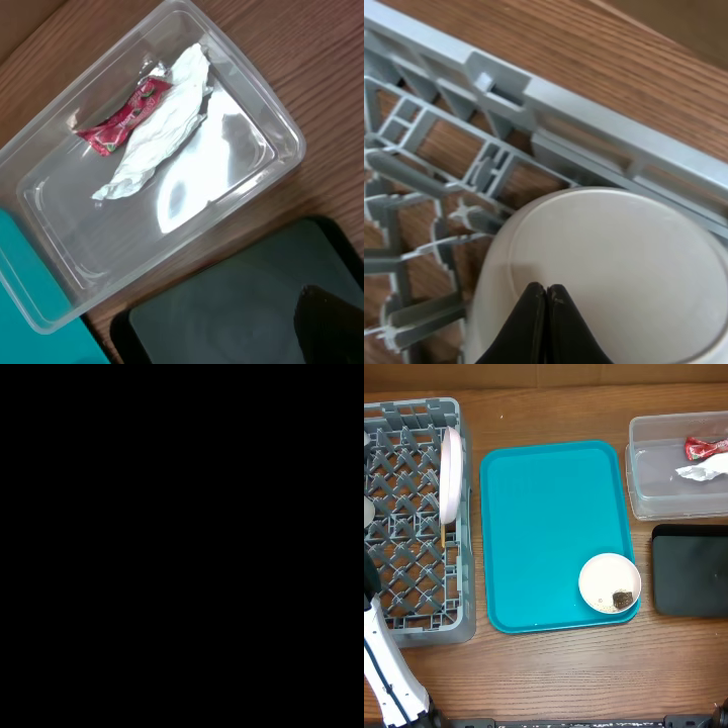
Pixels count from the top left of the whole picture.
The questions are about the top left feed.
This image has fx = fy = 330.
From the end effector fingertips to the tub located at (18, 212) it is 39.2 cm.
